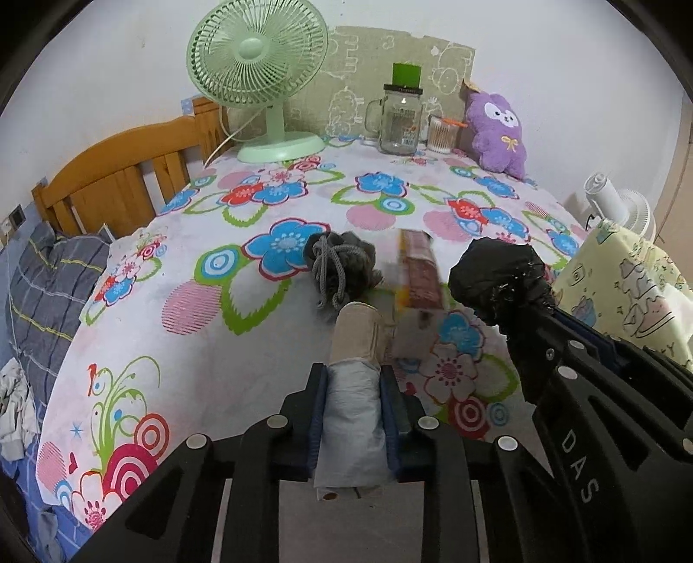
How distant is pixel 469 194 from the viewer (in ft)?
1.14

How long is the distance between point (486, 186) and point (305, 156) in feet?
1.06

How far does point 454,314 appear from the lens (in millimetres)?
194

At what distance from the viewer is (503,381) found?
156mm

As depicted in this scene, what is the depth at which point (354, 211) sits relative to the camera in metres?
0.29

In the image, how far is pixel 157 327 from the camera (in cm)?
17.4

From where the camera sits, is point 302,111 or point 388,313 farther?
point 302,111

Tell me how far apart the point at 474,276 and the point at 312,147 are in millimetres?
427

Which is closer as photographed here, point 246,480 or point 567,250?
point 246,480

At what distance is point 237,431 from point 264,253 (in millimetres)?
159

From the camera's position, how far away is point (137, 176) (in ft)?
1.68

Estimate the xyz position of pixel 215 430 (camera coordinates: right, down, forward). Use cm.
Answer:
(-7.8, 7.5, 13.0)

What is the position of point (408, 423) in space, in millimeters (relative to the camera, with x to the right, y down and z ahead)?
(19, 39, 80)

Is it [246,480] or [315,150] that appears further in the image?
[315,150]

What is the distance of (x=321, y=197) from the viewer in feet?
1.02

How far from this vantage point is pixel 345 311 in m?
0.14

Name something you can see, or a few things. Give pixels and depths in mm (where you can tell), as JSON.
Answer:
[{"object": "pale grey-white roll", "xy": [353, 402], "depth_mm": 100}, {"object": "grey mesh pouf", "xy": [341, 264]}, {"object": "flowered cloth", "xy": [259, 346], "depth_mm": 170}, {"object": "wooden bedhead", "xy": [113, 177]}]

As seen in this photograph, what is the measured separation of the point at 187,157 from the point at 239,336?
0.63 m
